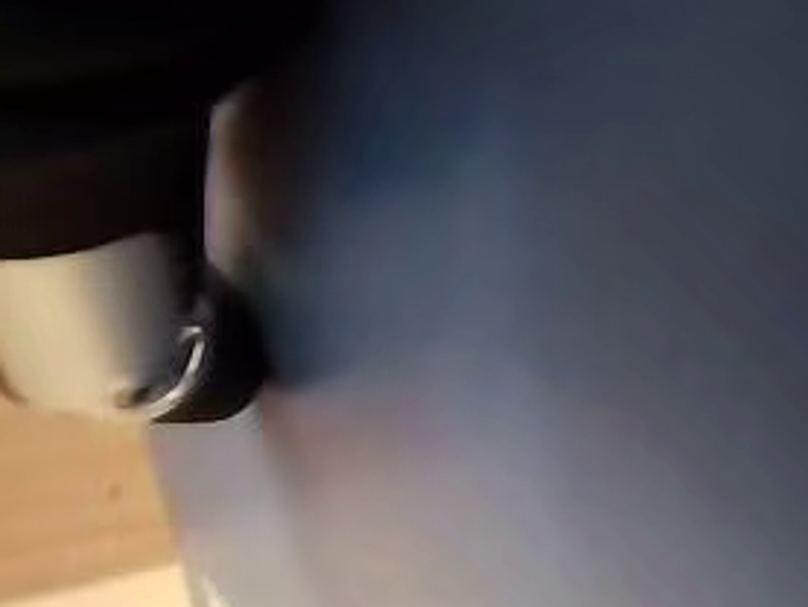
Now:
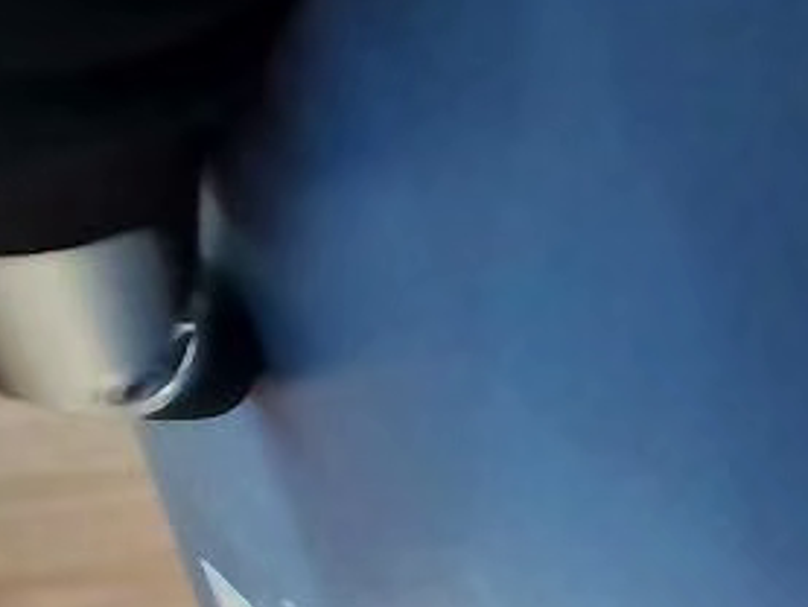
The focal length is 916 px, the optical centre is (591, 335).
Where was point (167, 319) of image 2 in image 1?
on the gripper
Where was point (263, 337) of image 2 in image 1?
on the gripper
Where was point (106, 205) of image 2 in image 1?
on the gripper
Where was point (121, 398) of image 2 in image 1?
on the gripper
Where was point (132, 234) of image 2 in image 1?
on the gripper
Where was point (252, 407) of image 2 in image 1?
on the gripper
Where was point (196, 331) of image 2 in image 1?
on the gripper
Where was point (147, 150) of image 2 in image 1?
on the gripper
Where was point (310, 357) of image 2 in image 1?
on the gripper
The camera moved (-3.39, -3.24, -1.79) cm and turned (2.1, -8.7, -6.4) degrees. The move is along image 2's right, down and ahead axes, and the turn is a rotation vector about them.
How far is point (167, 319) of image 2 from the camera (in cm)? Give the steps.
Same point in image 1: it moves with the camera, so can't triangulate
Estimated depth ≈ 8.5 cm
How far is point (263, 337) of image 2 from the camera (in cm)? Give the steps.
Same point in image 1: it moves with the camera, so can't triangulate
Estimated depth ≈ 9.7 cm
